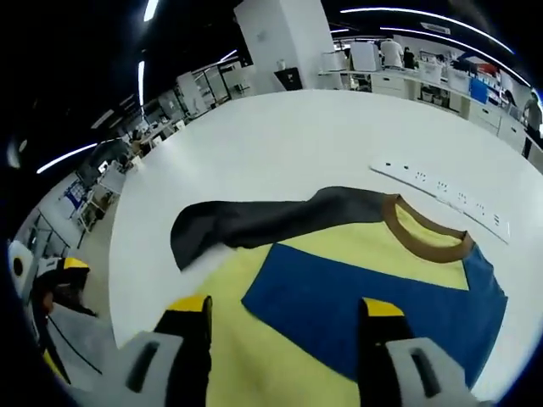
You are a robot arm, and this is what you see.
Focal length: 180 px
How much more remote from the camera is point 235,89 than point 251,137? about 169.8 inches
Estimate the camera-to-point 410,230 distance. about 6.9 inches
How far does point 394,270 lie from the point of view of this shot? about 6.1 inches
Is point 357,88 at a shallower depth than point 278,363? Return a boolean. false
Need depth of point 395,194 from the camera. about 8.4 inches
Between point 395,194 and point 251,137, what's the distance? about 17.2 inches
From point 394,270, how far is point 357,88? about 151.9 inches
